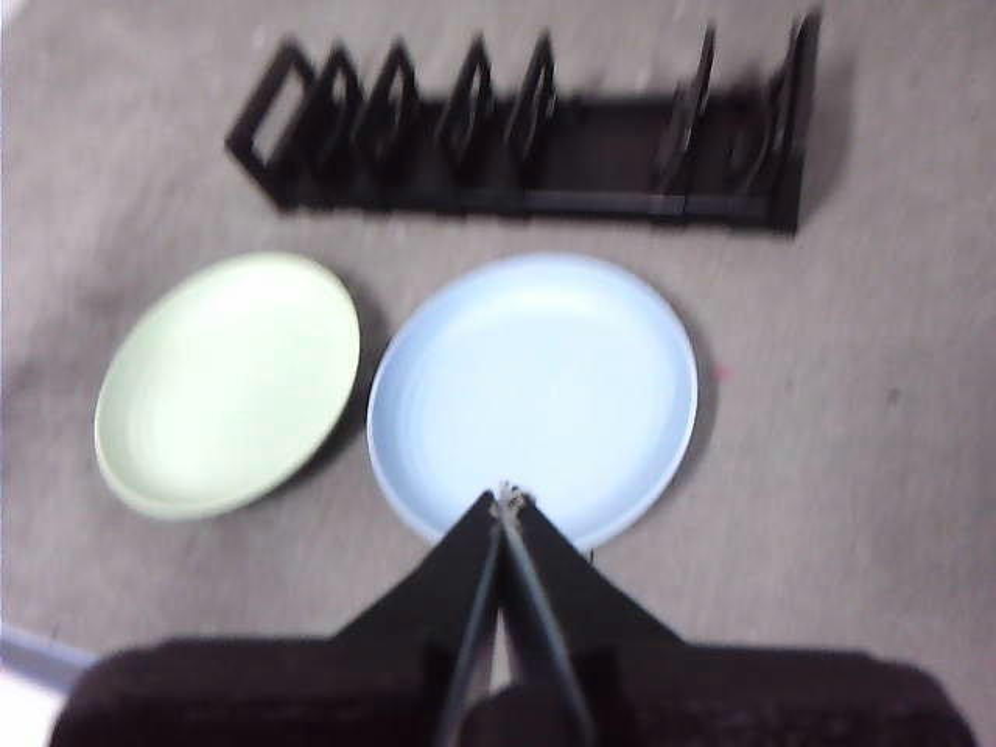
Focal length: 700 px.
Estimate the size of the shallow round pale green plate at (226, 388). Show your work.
True span ≈ 19.8 cm
Opposite edges: (118, 495), (335, 278)
Span in the image = √((335 − 118)² + (495 − 278)²) = 307 px
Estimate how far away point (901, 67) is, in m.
0.480
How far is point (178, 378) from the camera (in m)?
0.515
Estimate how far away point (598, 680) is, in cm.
6.6
